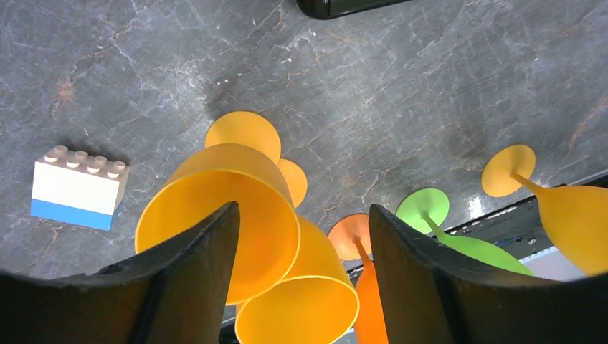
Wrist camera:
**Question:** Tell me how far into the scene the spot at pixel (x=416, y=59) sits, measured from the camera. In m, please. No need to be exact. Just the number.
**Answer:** 0.31

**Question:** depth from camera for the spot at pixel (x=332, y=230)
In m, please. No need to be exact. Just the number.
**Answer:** 0.39

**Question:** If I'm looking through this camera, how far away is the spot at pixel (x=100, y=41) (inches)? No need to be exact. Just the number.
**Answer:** 10

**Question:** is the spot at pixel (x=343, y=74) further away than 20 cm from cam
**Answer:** yes

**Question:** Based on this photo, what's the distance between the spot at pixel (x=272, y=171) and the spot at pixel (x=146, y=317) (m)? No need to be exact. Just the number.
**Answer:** 0.12

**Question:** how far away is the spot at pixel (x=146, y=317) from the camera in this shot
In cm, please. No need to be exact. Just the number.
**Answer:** 6

